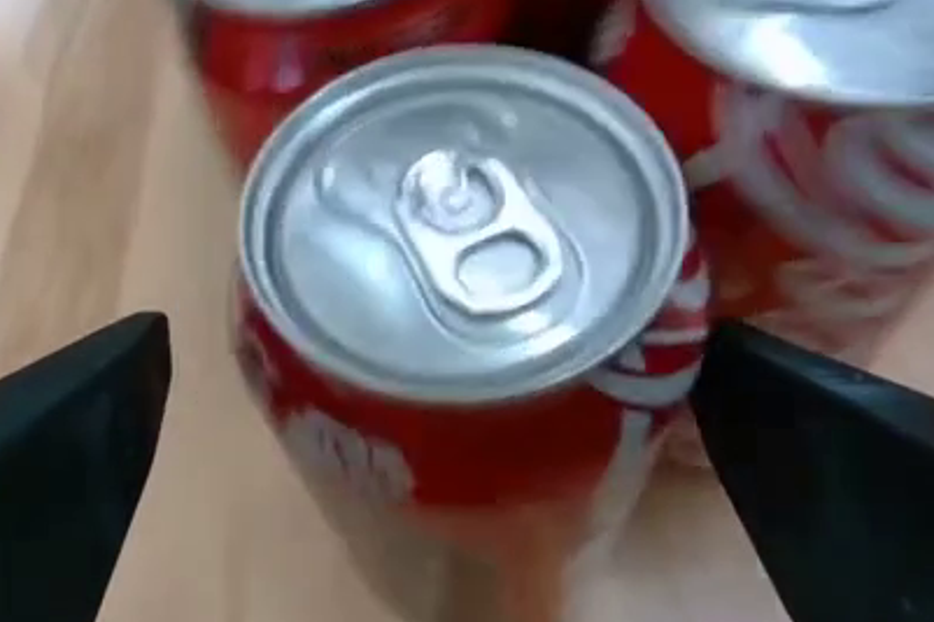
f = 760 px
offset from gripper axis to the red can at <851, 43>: right: 44 millimeters; up: 45 millimeters
